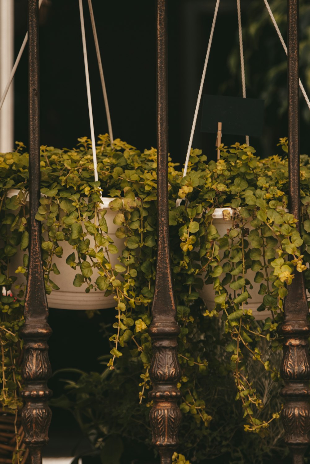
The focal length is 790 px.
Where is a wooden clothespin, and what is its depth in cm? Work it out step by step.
Position in the image: (219, 139)
Endpoints: (217, 160), (219, 122)
Size in the image = √((219 - 217)² + (160 - 122)²) = 38 px
True size ≈ 6.6 cm
Depth = focal length × true size / size in the image = 790 × 6.6 / 38 = 137.2 cm
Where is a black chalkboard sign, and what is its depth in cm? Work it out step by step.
Position in the image: (232, 115)
Endpoints: (202, 112), (263, 118)
Size in the image = √((263 - 202)² + (118 - 112)²) = 61 px
True size ≈ 10.3 cm
Depth = focal length × true size / size in the image = 790 × 10.3 / 61 = 133.4 cm
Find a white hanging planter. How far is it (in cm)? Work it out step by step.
Position in the image: (68, 273)
Endpoints: (55, 307), (112, 198)
Size in the image = √((112 - 55)² + (307 - 198)²) = 123 px
True size ≈ 19.7 cm
Depth = focal length × true size / size in the image = 790 × 19.7 / 123 = 126.5 cm
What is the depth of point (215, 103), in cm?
132.1
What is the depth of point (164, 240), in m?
1.132
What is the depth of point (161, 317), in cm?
112.4
